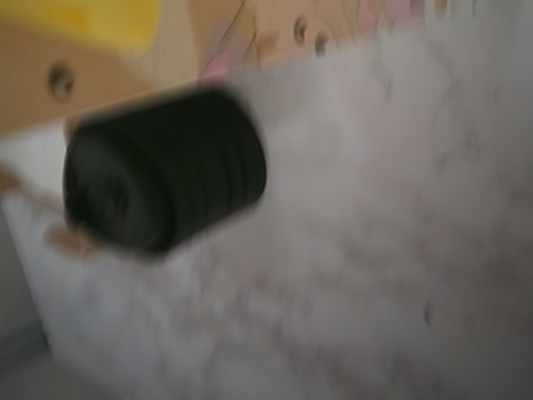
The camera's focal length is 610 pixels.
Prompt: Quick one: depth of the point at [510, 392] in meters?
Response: ~0.303 meters

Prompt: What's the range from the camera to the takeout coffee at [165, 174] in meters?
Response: ~0.325 meters

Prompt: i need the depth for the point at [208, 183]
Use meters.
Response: ~0.342 meters

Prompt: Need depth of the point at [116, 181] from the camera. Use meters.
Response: ~0.334 meters

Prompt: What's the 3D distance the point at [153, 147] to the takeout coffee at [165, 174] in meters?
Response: ~0.014 meters

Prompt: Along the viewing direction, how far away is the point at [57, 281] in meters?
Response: ~0.670 meters

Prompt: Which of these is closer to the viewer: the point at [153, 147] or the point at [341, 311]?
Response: The point at [153, 147]

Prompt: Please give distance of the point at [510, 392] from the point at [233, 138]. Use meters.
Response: ~0.207 meters

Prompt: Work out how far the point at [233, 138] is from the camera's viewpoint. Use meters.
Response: ~0.354 meters

